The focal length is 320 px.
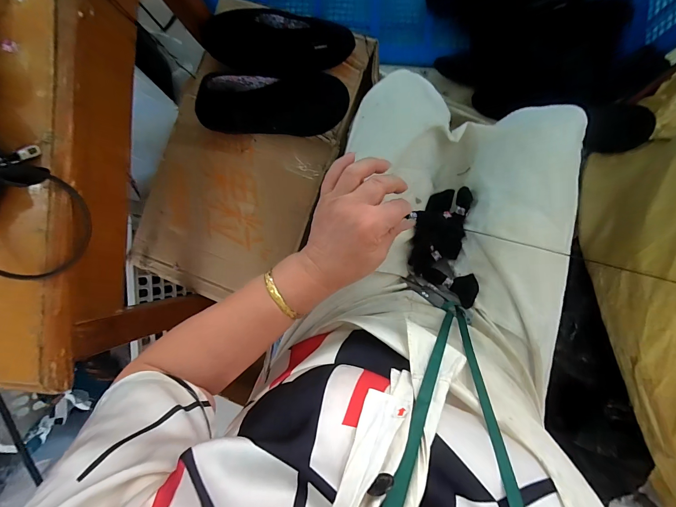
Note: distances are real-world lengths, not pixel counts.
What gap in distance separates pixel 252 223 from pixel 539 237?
17.49 inches

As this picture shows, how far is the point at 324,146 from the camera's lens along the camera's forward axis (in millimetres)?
599

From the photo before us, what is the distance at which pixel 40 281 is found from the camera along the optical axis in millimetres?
323

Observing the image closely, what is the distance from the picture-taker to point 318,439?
184 millimetres

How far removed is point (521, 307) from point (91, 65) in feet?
1.873

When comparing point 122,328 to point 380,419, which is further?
point 122,328

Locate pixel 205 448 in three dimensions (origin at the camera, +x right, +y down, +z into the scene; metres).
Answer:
(-0.074, 0.109, 0.180)

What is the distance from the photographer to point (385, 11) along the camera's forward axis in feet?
2.710

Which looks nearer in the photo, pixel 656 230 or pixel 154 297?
pixel 656 230

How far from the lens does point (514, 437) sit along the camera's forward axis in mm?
232

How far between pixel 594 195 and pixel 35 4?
0.960 meters

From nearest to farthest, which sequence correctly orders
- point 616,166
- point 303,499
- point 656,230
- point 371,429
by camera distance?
point 303,499
point 371,429
point 656,230
point 616,166

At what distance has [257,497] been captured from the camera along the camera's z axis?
163mm

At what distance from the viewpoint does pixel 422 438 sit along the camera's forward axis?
0.647 feet

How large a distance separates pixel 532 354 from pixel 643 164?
0.563 m

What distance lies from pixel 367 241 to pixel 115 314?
0.363m

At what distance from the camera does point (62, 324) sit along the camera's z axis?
12.98 inches

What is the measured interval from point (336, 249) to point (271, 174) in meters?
0.333

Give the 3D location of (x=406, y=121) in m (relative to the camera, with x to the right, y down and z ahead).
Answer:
(0.086, -0.164, 0.399)

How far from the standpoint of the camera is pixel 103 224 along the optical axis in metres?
0.379

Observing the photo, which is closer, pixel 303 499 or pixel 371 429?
pixel 303 499

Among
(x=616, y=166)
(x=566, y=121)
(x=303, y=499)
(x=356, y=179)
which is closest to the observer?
(x=303, y=499)

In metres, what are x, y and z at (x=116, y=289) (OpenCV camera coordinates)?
(-0.296, 0.048, 0.428)
